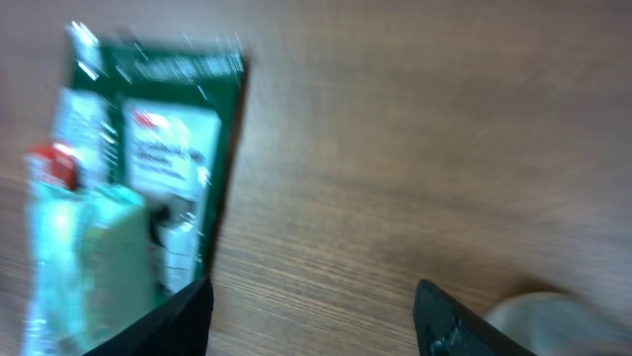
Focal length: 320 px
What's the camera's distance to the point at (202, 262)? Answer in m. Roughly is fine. Looks like 0.20 metres.
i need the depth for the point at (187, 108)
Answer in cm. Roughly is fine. 19 centimetres from the camera.
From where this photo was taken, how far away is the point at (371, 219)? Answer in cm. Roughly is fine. 18 centimetres or so.
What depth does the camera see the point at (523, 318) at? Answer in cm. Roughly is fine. Approximately 16 centimetres.
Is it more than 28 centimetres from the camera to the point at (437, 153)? No.
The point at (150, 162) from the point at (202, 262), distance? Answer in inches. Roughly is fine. approx 3 inches
